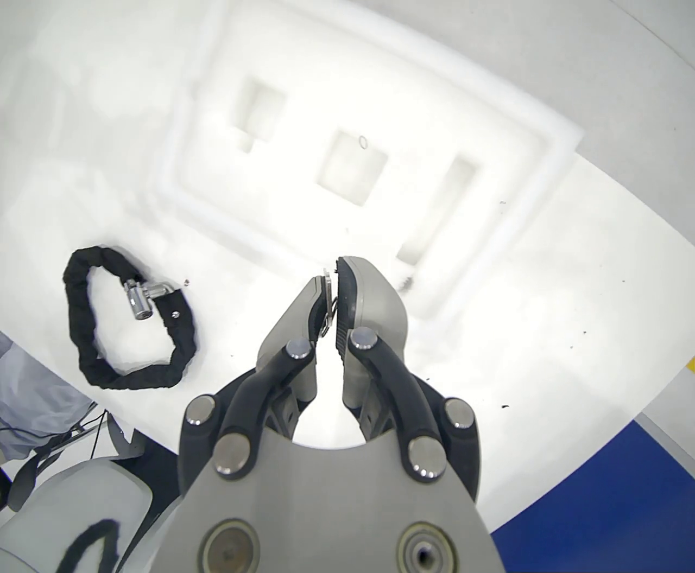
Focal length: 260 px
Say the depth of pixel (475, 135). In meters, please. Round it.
0.19 meters

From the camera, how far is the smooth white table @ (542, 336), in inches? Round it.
10 inches

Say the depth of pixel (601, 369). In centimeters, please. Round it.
26 centimeters

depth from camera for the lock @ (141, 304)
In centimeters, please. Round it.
28 centimeters

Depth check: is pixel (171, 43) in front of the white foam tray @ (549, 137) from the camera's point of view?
No

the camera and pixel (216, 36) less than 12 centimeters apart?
No

